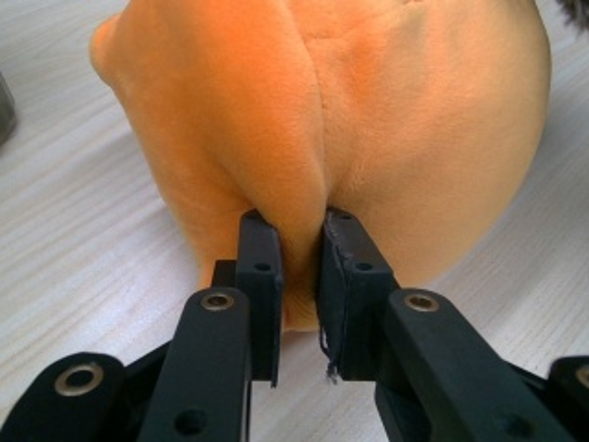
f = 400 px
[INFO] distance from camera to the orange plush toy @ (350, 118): 11 cm
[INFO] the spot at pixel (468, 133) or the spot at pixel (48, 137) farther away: The spot at pixel (48, 137)
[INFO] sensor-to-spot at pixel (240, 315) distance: 7 cm
